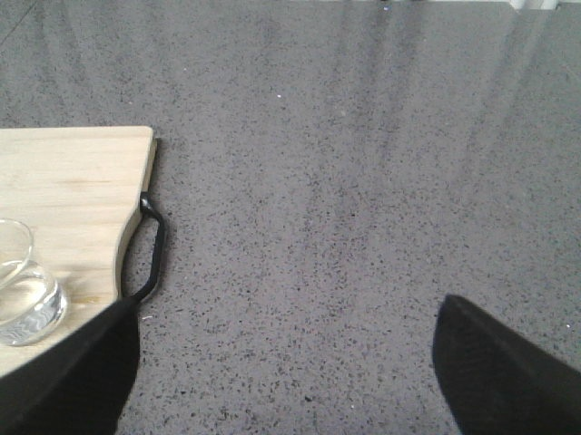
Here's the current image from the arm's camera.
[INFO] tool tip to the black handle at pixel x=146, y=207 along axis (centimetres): 22.0
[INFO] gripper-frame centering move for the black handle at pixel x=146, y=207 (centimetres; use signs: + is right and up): (-11.0, -4.8)
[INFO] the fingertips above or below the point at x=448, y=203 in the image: below
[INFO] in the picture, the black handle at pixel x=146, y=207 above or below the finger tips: above
